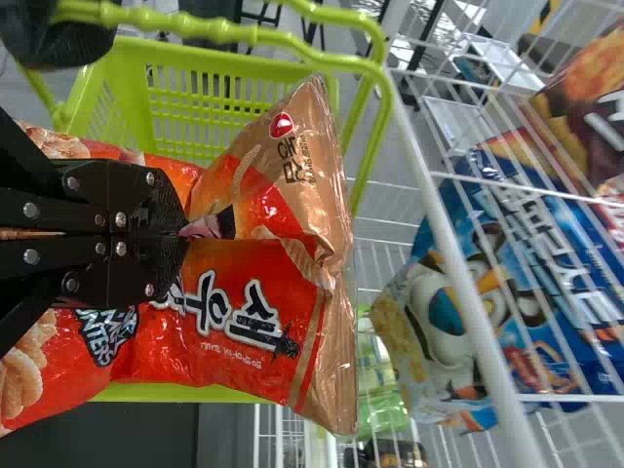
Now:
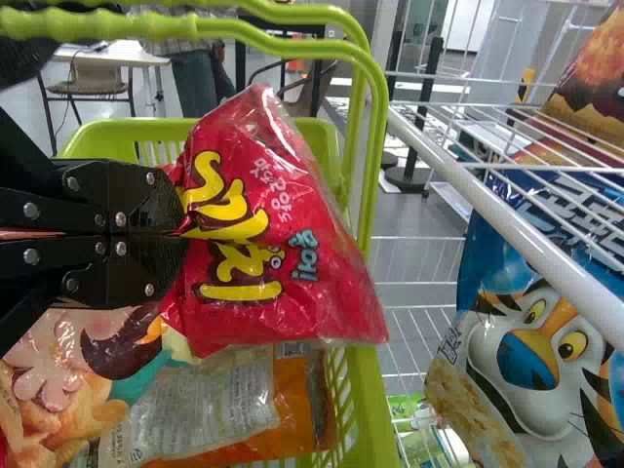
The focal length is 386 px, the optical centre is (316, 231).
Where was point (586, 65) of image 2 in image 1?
[573, 77]
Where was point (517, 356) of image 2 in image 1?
[442, 307]
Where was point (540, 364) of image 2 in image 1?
[456, 316]
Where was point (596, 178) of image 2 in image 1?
[544, 184]
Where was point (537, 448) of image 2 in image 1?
[437, 371]
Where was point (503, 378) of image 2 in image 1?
[428, 320]
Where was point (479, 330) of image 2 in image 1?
[421, 280]
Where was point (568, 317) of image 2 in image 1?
[487, 288]
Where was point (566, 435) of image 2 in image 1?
[459, 367]
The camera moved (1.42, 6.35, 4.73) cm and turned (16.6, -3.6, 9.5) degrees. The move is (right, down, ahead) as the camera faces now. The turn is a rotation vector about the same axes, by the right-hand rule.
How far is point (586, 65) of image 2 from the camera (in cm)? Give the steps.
Same point in image 1: (573, 77)
Lens distortion: small
Corrected for the turn = (573, 77) rotated by (-16.6, 3.6, -9.5) degrees = (567, 153)
Disparity in y = 153 - 65 = 88 px
Pixels from centre = 153 - 231 = -78 px
Depth = (focal length × move down - pixels from centre × move ahead) / disparity = (386 × 6.35 - (-78) × 4.73) / 88 = (2451.1 - (-368.94)) / 88 = 2820.04 / 88 = 32.0 cm
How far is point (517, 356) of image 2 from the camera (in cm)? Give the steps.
Same point in image 1: (442, 307)
Lens distortion: small
Corrected for the turn = (442, 307) rotated by (-16.6, 3.6, -9.5) degrees = (506, 409)
Disparity in y = 409 - 356 = 53 px
Pixels from centre = 409 - 231 = 178 px
Depth = (focal length × move down - pixels from centre × move ahead) / disparity = (386 × 6.35 - 178 × 4.73) / 53 = (2451.1 - 841.94) / 53 = 1609.16 / 53 = 30.4 cm
